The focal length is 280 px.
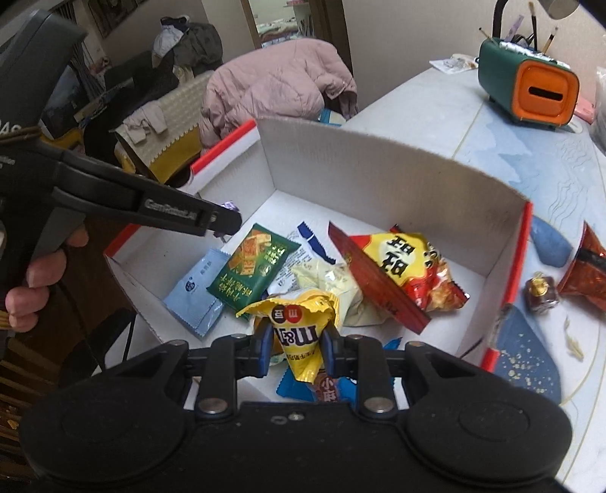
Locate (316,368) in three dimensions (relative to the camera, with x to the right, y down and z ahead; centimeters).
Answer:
(1.0, 5.6, 13.6)

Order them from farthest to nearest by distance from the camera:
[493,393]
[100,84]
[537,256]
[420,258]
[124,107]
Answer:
[100,84]
[124,107]
[537,256]
[420,258]
[493,393]

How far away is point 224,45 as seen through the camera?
1443 millimetres

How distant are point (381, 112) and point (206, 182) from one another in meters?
0.352

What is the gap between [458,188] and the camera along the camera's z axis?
0.192 m

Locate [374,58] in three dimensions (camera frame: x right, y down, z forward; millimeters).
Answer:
(320, -829, 925)

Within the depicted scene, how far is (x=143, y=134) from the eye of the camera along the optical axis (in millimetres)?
1283

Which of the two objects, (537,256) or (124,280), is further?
(537,256)

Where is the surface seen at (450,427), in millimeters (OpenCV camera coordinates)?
(32, 35, 44)

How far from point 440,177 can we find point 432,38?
94.5 centimetres

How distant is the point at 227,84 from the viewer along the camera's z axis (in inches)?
31.73

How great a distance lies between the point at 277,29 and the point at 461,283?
3.710m

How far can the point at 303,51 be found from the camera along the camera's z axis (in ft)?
2.582

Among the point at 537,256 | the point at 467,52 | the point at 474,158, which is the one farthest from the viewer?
the point at 467,52

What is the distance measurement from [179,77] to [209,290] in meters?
1.729

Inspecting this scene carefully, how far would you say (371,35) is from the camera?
840 millimetres

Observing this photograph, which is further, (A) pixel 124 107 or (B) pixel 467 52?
(A) pixel 124 107

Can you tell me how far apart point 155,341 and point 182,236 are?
118 millimetres

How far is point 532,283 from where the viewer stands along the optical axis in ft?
0.650

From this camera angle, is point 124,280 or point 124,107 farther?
point 124,107

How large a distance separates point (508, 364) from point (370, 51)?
3.938 ft

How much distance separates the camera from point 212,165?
25.6cm

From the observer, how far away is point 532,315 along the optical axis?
0.199 m
